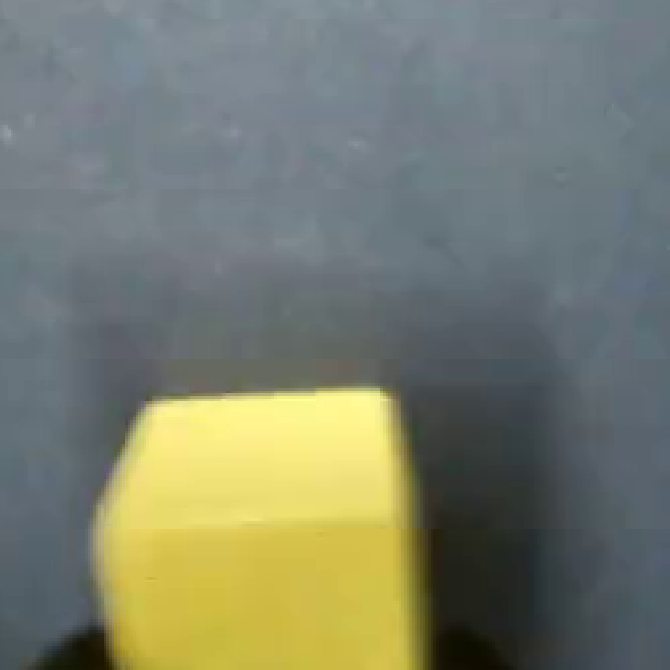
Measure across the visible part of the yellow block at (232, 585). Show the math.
Real span ≈ 2.4 cm
Opposite edges: (101, 594), (419, 574)
Span in the image = sqrt((419 - 101)^2 + (594 - 574)^2) = 319 px
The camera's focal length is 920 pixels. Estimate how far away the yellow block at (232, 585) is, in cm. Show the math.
Distance = focal length * real span / span in the image = 920 * 2.4 / 319 = 6.9 cm
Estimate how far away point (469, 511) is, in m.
0.092
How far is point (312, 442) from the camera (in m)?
0.080
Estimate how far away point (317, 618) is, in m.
0.071
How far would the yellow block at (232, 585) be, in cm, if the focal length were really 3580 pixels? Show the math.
Distance = focal length * real span / span in the image = 3580 * 2.4 / 319 = 26.9 cm
